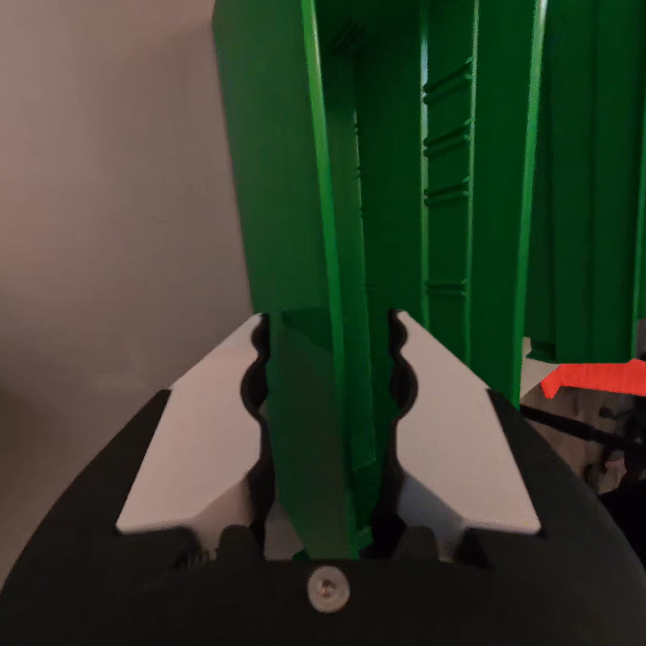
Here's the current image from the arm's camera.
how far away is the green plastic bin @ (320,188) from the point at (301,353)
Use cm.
Around 5.9 cm
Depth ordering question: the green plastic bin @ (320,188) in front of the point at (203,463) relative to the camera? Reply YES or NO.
NO
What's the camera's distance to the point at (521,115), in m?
Around 0.140 m
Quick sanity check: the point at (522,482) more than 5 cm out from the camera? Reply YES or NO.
YES
